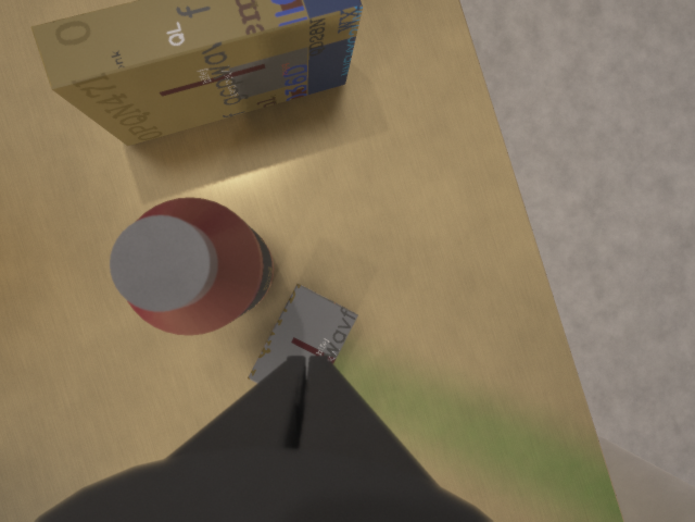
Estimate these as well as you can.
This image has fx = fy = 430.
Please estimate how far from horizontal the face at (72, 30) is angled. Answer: 0°
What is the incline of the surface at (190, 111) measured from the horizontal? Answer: 90°
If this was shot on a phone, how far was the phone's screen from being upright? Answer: 84°
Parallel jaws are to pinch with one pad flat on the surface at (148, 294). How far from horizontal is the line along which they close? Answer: 90°
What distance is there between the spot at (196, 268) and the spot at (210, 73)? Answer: 11.1 cm
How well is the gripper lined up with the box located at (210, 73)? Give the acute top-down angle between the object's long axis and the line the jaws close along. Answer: 18°
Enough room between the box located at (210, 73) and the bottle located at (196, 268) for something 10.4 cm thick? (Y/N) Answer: N
